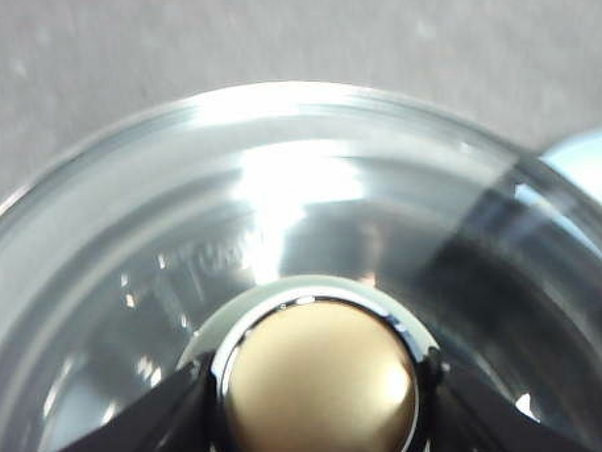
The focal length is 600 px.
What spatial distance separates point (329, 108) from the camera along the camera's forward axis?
0.191 meters

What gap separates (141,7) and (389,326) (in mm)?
413

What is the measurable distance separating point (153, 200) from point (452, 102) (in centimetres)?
28.7

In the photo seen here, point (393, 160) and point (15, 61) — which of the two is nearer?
point (393, 160)

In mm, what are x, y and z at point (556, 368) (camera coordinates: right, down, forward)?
(77, 43, 178)

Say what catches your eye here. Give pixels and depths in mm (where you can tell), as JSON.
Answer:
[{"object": "knob", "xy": [318, 394], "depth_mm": 112}, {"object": "glass lid", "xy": [285, 233]}]

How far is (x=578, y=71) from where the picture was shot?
43.1 cm

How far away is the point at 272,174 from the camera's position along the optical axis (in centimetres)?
19.2

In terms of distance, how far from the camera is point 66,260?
182mm

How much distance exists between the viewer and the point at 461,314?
18.9 cm

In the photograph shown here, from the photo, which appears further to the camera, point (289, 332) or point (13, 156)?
point (13, 156)

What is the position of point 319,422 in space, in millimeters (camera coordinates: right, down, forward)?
(3, 37, 110)

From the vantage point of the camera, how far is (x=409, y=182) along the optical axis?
0.624 feet

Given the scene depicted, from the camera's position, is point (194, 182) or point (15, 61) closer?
point (194, 182)

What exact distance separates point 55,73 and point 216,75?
0.112 meters

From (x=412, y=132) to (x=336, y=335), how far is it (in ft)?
0.312

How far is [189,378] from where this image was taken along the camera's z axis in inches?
4.53

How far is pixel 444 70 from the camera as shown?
0.433 meters
